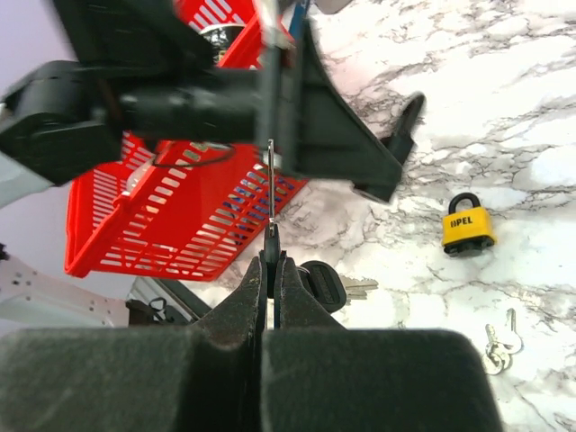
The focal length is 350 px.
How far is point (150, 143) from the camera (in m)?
0.291
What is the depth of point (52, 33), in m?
0.646
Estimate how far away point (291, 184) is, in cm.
55.5
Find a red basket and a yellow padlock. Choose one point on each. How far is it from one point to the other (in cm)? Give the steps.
Red basket: at (186, 220), depth: about 50.9 cm
Yellow padlock: at (469, 234), depth: about 35.0 cm
Difference across the image: about 32.8 cm
Depth difference = 50.9 - 35.0 = 15.9 cm
Straight-line distance = sqrt(difference across the image^2 + depth difference^2) = sqrt(32.8^2 + 15.9^2) = 36.5 cm
